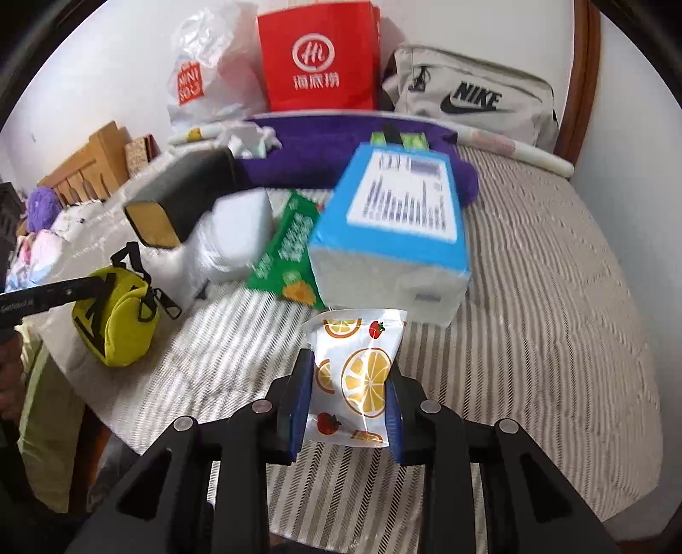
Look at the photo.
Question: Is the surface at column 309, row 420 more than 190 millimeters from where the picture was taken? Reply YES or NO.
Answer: NO

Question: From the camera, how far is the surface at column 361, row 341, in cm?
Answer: roughly 10.3 centimeters

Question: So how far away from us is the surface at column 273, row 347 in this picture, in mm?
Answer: roughly 164 millimeters

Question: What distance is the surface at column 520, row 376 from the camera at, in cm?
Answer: roughly 14.3 centimeters

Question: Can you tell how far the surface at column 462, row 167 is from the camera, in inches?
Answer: roughly 9.6 inches

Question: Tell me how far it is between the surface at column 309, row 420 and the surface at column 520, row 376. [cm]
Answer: roughly 14.0 centimeters

